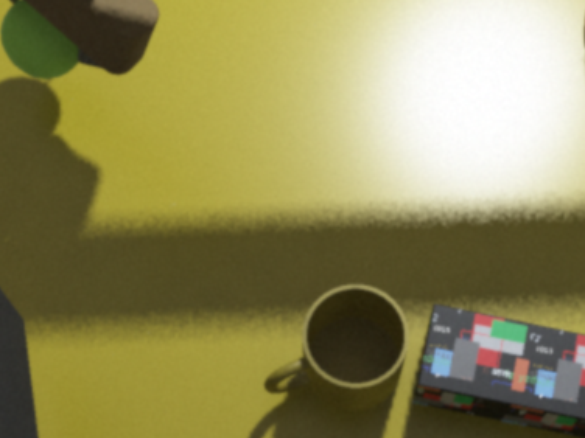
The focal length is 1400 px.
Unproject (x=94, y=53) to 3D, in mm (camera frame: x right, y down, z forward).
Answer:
(-152, -127, 1092)

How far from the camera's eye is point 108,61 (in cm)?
108.7

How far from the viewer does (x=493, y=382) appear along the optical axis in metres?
1.07

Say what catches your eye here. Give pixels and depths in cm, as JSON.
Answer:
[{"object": "mug", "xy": [349, 350], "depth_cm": 114.4}]

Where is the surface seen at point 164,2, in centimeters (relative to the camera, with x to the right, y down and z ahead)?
(-11.3, -19.2, 125.8)

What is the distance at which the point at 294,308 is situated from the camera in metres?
1.16

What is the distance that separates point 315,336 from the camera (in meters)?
1.15

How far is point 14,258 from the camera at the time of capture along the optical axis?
118.0 centimetres

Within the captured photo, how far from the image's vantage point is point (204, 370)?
114.5 cm

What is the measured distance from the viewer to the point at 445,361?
1.07m

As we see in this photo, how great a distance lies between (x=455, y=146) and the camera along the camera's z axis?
120.8cm
